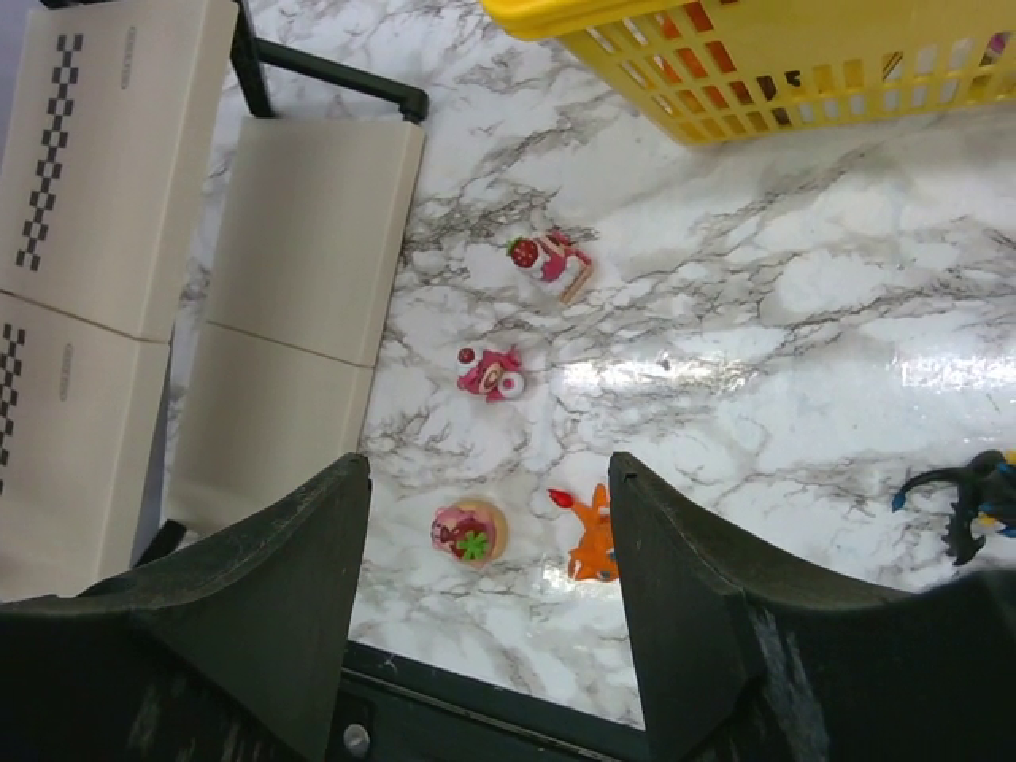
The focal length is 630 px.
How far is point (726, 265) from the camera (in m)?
0.456
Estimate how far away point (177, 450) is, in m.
0.712
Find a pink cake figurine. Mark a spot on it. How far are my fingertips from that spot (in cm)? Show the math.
Where the fingertips would meet: at (486, 467), depth ≈ 14.9 cm
Pink cake figurine: at (488, 373), depth ≈ 49.4 cm
Ahead = object depth − fingertip depth = 49.4 − 14.9 = 34.5 cm
Right of the fingertips ≈ -1.3 cm
Down from the fingertips ≈ -2.8 cm
Total distance = √(ahead² + right² + down²) = √(34.5² + (-1.3)² + (-2.8)²) = 34.6 cm
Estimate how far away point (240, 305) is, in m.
0.670
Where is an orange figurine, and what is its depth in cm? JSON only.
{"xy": [594, 562], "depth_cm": 42.9}
